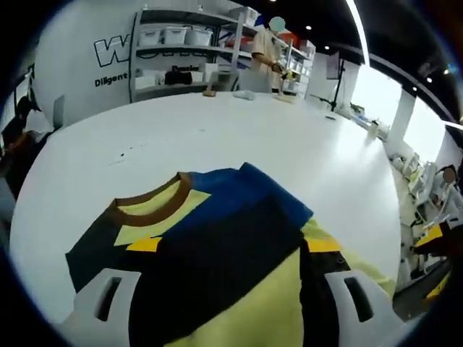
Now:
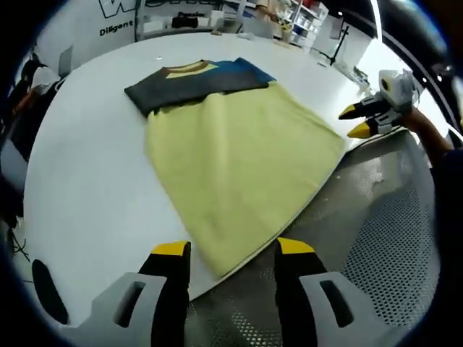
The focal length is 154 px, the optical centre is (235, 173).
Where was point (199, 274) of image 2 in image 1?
out of view
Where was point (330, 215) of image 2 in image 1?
out of view
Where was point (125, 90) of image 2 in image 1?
[67, 256]
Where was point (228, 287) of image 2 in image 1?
out of view
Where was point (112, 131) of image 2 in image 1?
out of view
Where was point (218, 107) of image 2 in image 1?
out of view
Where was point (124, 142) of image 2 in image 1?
out of view
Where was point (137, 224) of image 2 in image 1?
out of view
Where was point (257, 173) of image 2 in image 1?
out of view
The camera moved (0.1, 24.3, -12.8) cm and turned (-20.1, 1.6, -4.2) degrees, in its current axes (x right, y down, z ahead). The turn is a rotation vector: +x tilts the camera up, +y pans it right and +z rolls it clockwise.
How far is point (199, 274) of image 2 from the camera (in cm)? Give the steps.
In image 1: out of view, so can't triangulate
Depth by eye ~ 12.1 cm
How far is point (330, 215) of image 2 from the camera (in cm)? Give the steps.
In image 1: out of view, so can't triangulate
Depth by eye ~ 18.7 cm
